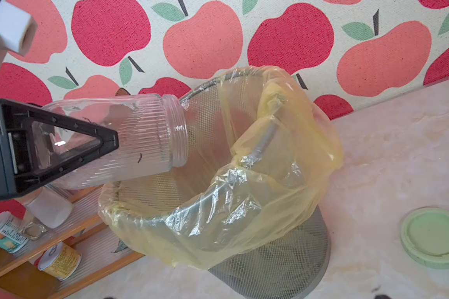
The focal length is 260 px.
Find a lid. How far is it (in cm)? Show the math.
Location: (435, 235)
Edge pixels: (436, 207), (436, 268)
Size in the image = 268 - 207 = 61 px
Physical size ≈ 8.3 cm
Distance from the camera = focal length * physical size / size in the image = 260 * 8.3 / 61 = 35.4 cm
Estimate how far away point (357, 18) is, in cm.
53.1
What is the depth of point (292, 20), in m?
0.544
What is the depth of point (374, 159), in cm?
49.5
